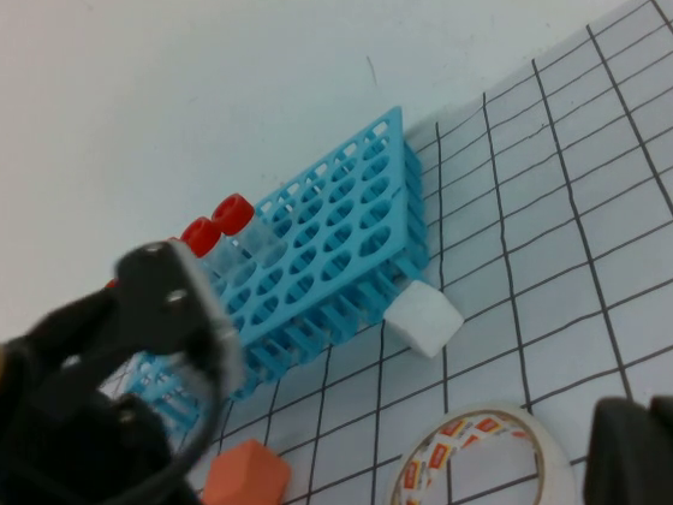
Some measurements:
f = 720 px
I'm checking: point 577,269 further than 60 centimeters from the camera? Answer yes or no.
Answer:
No.
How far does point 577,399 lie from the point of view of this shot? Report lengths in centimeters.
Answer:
Roughly 31.2 centimeters.
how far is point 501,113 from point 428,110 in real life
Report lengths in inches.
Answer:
Roughly 2.8 inches.
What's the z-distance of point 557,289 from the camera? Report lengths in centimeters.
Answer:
Roughly 36.4 centimeters.
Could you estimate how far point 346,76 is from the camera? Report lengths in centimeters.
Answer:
Roughly 55.4 centimeters.
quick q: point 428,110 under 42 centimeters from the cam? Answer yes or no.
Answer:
No.
